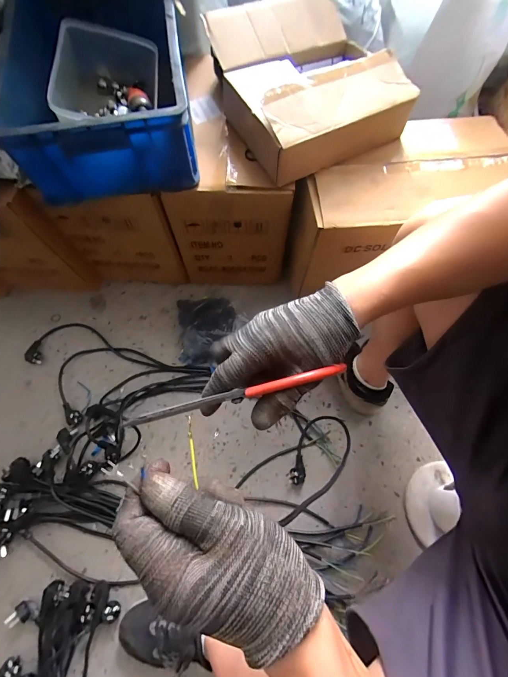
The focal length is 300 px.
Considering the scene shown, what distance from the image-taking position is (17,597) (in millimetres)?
619

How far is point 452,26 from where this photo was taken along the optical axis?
1.918 ft

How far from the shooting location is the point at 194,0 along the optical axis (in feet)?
2.10

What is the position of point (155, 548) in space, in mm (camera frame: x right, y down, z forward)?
(-59, 124, 182)

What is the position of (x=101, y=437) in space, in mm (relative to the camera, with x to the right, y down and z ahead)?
(-362, 231, 711)

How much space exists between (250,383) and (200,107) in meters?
0.66

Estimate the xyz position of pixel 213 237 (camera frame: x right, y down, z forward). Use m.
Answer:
(-0.094, -0.234, 0.679)

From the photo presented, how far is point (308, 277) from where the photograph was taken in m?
0.69

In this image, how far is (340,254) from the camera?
2.024 ft

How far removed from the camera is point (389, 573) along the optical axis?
645 millimetres

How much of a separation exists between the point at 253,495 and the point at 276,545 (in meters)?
0.56

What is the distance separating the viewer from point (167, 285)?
87.9 centimetres

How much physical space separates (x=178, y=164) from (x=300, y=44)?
0.47 m

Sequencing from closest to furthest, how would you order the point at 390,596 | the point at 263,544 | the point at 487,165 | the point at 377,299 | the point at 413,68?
the point at 263,544 < the point at 377,299 < the point at 390,596 < the point at 487,165 < the point at 413,68

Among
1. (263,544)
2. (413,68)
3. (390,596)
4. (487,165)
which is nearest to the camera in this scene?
(263,544)

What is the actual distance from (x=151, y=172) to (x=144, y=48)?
0.28 meters

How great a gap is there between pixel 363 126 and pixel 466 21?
338mm

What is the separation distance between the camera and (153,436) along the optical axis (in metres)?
0.74

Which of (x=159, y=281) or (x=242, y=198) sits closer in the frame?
(x=242, y=198)

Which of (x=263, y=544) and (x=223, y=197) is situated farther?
(x=223, y=197)

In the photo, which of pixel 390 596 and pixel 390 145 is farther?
pixel 390 145

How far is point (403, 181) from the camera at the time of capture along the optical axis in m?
0.56

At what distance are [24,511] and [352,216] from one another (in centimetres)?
91.0
